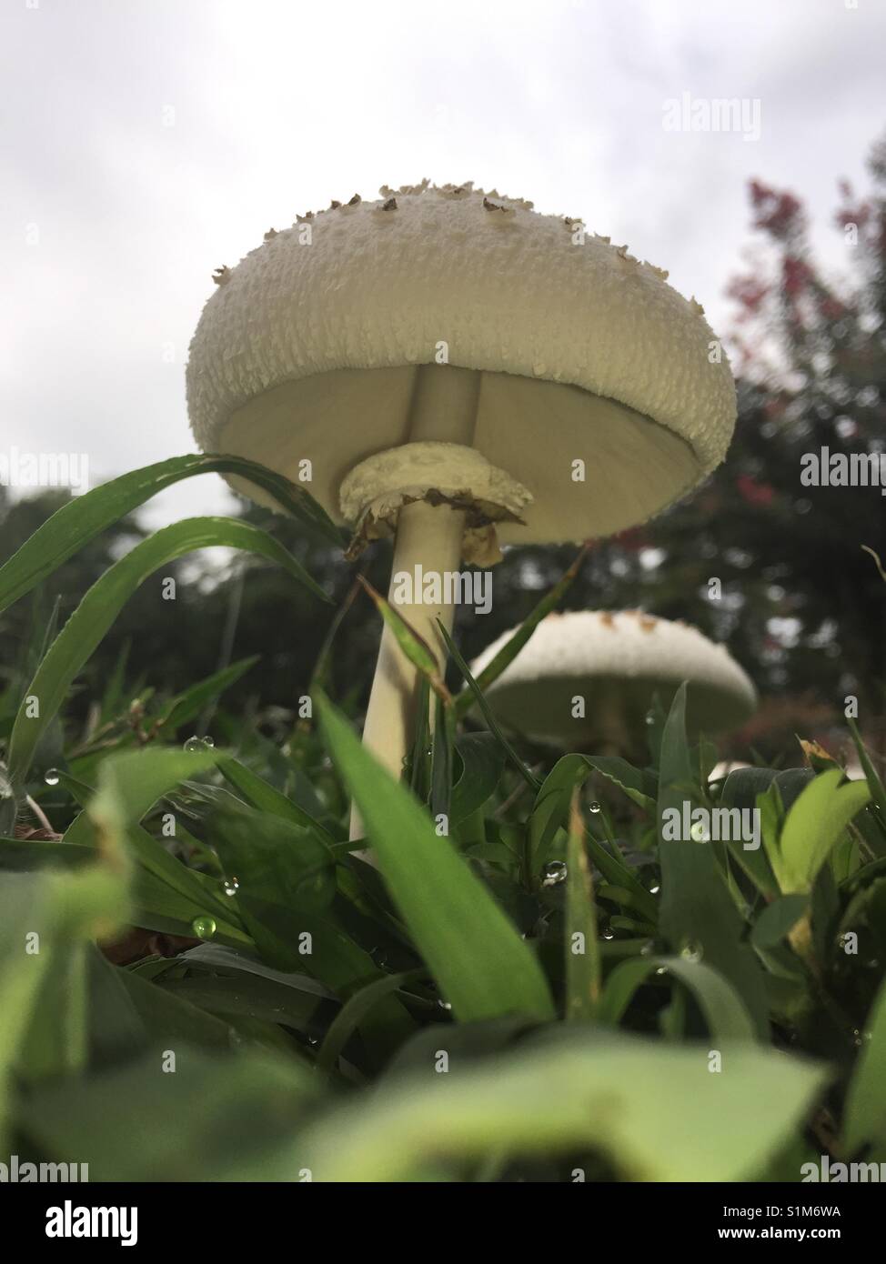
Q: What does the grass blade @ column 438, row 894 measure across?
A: 0.010 m
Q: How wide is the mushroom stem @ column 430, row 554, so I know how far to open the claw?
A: 0.016 m
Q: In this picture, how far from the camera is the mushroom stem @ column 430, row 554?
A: 0.309 m
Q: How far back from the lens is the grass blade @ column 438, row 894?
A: 0.152 m
